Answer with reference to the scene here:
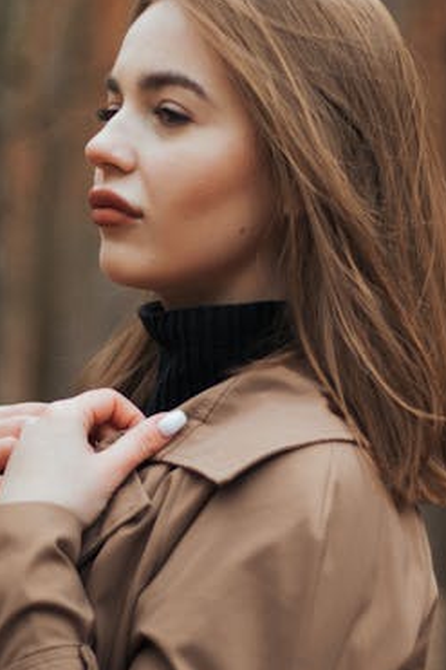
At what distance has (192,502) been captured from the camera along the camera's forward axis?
204cm

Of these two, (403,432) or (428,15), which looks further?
(428,15)

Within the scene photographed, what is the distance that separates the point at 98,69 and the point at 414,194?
14225 mm

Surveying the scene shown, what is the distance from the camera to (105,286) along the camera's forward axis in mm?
20849

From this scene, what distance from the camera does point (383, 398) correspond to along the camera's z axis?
7.09 ft

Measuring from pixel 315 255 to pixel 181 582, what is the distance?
0.48 metres

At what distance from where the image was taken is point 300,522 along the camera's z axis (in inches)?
76.9

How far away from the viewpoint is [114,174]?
2.20 metres

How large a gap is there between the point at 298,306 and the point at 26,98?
15.6 m

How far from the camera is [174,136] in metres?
2.19

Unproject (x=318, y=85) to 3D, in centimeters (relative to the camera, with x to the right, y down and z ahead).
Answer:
(12, -30, 220)

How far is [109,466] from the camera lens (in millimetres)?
2089

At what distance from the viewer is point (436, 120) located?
2.37m

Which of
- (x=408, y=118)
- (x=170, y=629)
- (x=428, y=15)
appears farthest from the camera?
(x=428, y=15)

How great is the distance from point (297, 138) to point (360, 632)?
1.92ft

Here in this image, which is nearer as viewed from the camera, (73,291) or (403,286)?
(403,286)

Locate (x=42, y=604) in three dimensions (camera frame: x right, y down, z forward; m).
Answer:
(-0.19, 0.29, 1.94)

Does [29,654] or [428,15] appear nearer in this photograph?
[29,654]

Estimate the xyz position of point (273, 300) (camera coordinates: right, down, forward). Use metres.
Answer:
(0.06, -0.04, 2.25)

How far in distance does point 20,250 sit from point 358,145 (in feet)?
67.6

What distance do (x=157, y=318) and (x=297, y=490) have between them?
0.41 meters

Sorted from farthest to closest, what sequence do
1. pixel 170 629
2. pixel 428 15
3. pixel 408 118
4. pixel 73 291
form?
pixel 73 291 > pixel 428 15 > pixel 408 118 > pixel 170 629

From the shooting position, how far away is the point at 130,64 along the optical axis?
7.33ft
